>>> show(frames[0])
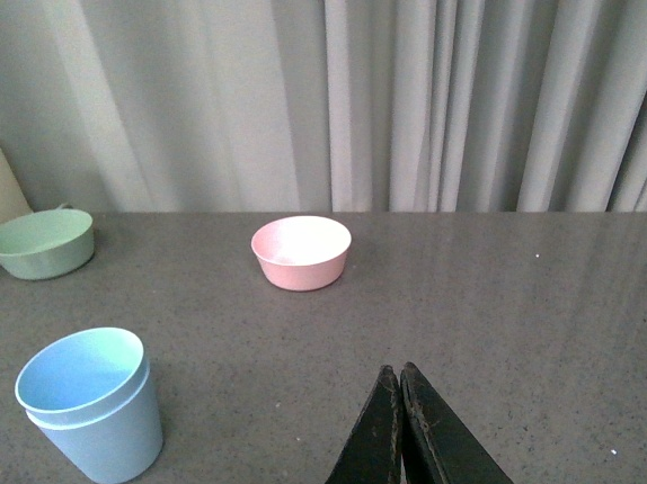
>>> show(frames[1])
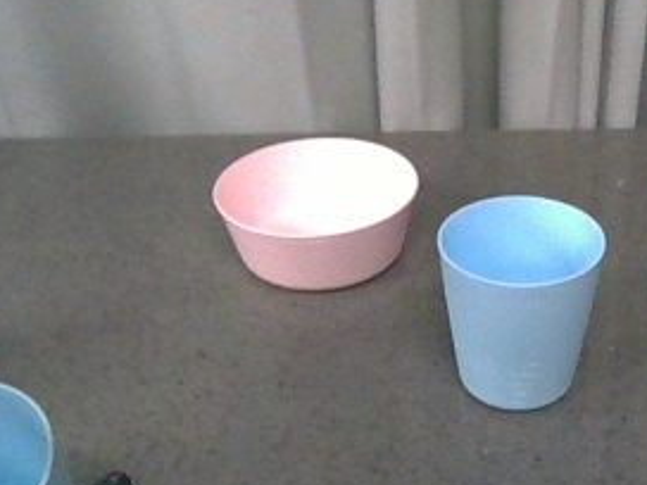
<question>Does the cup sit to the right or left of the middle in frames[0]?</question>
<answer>left</answer>
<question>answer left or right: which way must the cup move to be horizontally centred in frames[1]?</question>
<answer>left</answer>
